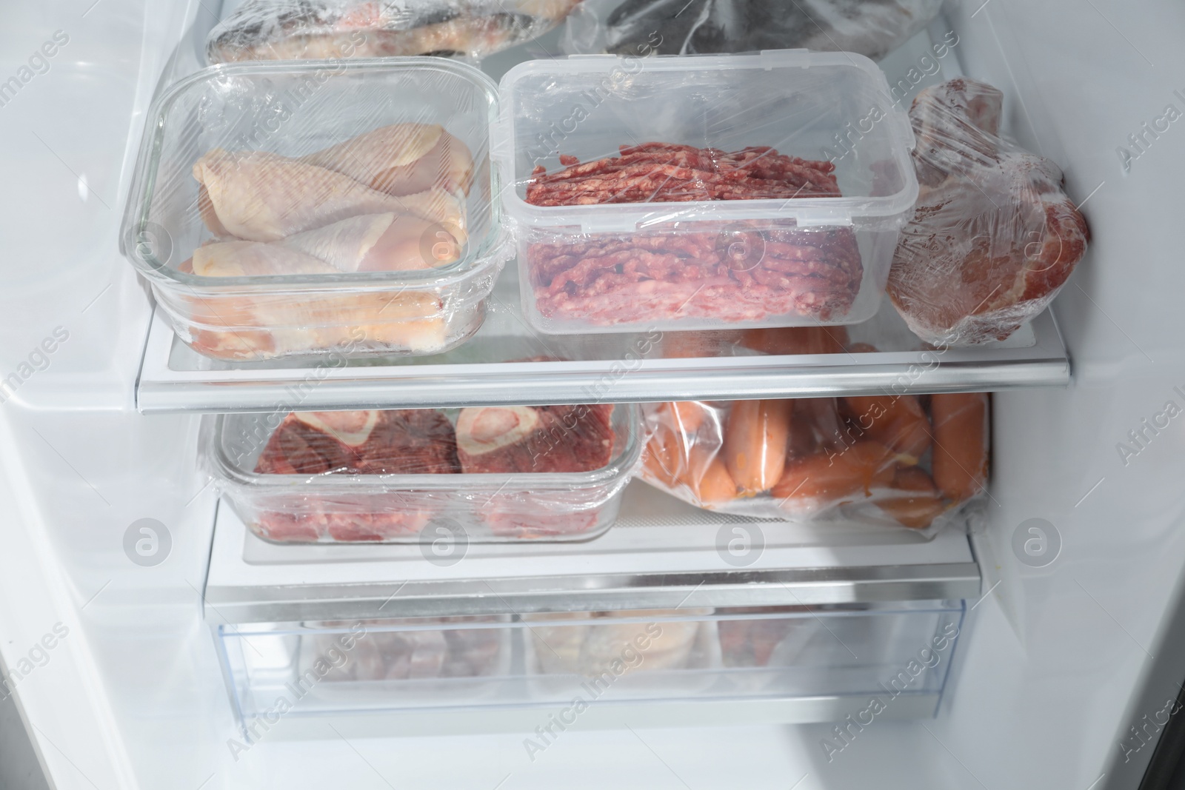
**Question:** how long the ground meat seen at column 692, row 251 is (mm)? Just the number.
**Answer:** 144

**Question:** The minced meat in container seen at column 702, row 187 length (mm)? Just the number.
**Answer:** 185

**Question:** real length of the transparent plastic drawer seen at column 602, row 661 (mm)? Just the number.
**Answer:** 413

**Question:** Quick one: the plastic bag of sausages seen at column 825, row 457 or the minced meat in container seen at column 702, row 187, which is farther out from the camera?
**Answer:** plastic bag of sausages

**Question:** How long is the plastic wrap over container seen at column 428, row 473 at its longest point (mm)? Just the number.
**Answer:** 221

